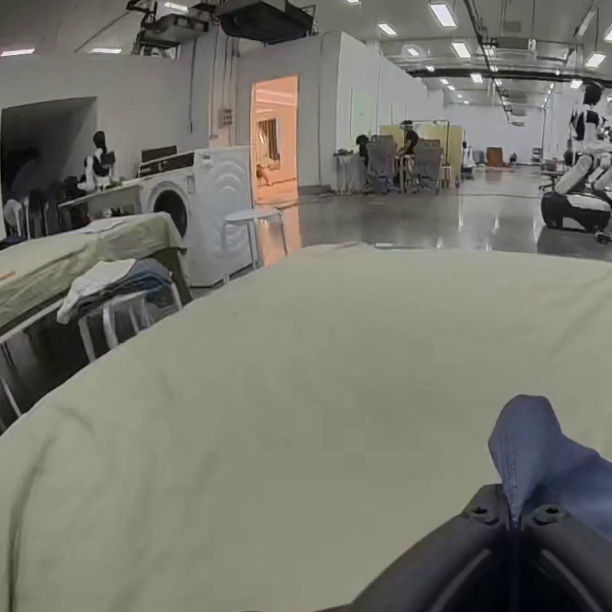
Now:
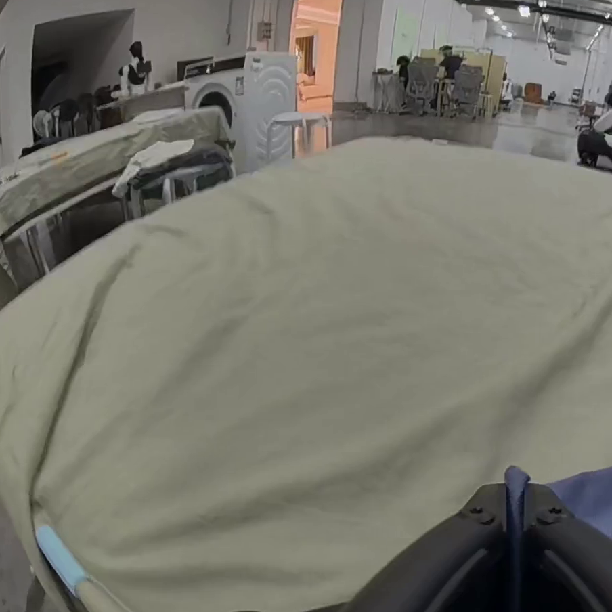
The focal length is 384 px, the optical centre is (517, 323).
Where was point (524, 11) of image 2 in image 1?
[476, 78]
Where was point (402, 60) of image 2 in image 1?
[361, 139]
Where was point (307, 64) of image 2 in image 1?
[271, 148]
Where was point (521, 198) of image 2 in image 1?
[464, 331]
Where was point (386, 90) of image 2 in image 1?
[348, 170]
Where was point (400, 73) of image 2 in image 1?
[360, 153]
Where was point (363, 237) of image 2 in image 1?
[264, 439]
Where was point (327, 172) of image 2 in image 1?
[250, 311]
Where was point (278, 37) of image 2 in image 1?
[239, 123]
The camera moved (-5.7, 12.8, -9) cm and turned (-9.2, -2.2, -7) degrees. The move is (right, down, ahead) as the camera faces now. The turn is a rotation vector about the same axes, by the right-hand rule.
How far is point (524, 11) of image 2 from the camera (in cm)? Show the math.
Same point in image 1: (476, 78)
Lens distortion: too large to triangulate
Estimated depth ≈ 632.3 cm
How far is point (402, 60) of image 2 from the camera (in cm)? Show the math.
Same point in image 1: (361, 139)
Lens distortion: too large to triangulate
Estimated depth ≈ 557.0 cm
